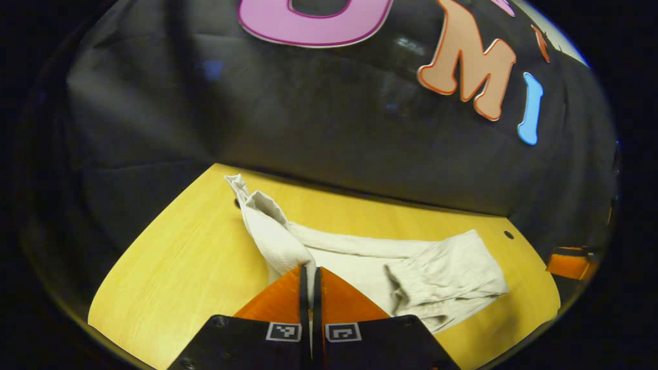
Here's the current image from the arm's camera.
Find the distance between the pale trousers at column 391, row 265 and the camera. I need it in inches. Depth: 11.4 inches.
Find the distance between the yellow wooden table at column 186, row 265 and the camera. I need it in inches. Depth: 8.4 inches.
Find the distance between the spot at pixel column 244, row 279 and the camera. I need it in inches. Depth: 9.1 inches.
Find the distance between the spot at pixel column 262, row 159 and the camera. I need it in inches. Depth: 16.2 inches.
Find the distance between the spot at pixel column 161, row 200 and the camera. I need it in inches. Depth: 15.2 inches.
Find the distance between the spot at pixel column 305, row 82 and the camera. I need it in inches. Depth: 12.2 inches.
